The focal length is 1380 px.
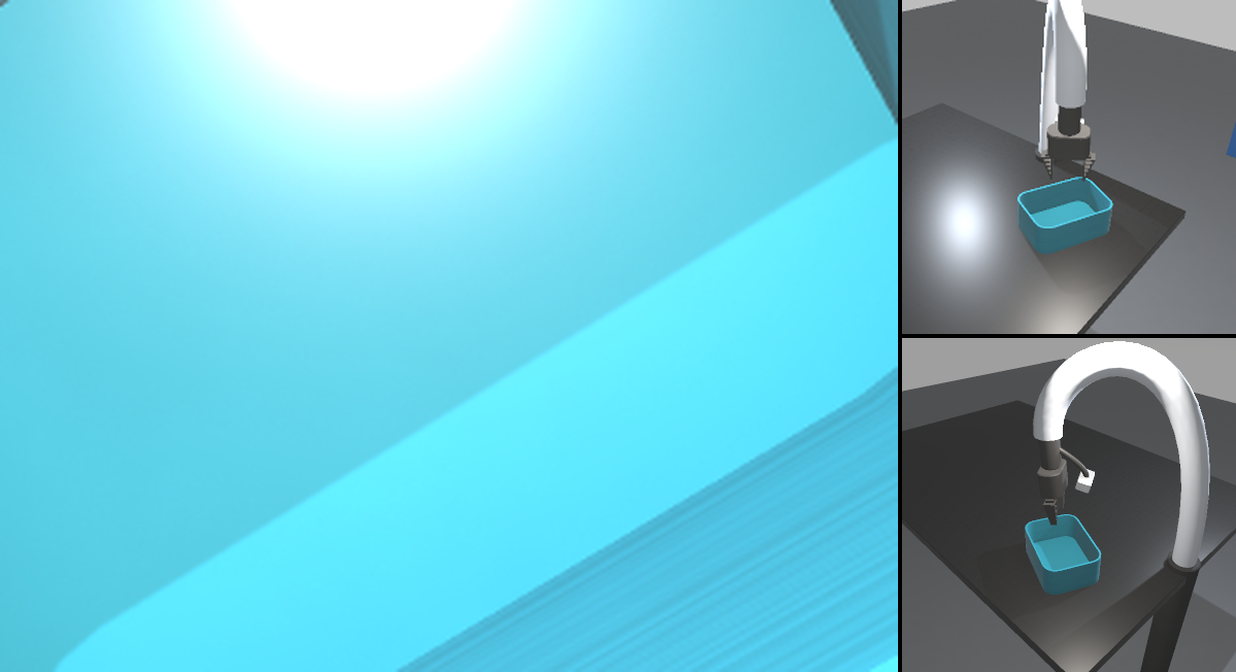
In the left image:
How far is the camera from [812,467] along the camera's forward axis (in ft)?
0.835

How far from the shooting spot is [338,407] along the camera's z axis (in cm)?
25.9

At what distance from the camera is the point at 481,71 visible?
248 millimetres

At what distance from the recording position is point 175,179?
247 mm

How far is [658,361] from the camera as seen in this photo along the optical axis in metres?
0.264

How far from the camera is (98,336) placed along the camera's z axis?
0.826ft

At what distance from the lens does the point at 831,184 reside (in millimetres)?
259
